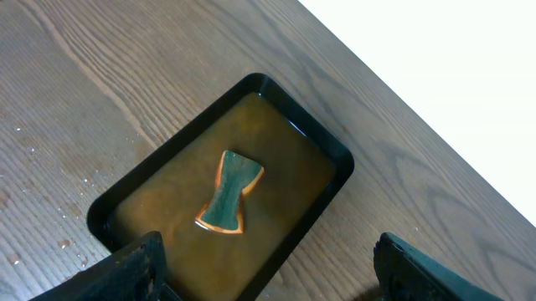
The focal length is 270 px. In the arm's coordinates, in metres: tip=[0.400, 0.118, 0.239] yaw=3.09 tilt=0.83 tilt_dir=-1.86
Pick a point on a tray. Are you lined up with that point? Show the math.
Tray: at (257, 84)
Going straight down, the gripper lands at: (215, 248)
Offset right in the image ~ 0.041 m
Offset up in the image ~ 0.219 m
Image right, in the arm's axes = (cos(yaw), sin(yaw)) = (cos(3.09), sin(3.09)) = (-0.999, 0.052)
Image up, in the arm's axes = (-sin(yaw), cos(yaw)) = (-0.052, -0.999)
Move = offset right * image right + offset up * image up = 0.041 * (-0.999, 0.052) + 0.219 * (-0.052, -0.999) = (-0.052, -0.217) m
Goal = tip + move = (0.400, 0.118) + (-0.052, -0.217) = (0.348, -0.099) m
Length of the move = sqrt((-0.052)**2 + (-0.217)**2) = 0.223 m
Lined up (within 0.02 m)? 0.223 >= 0.02, so no
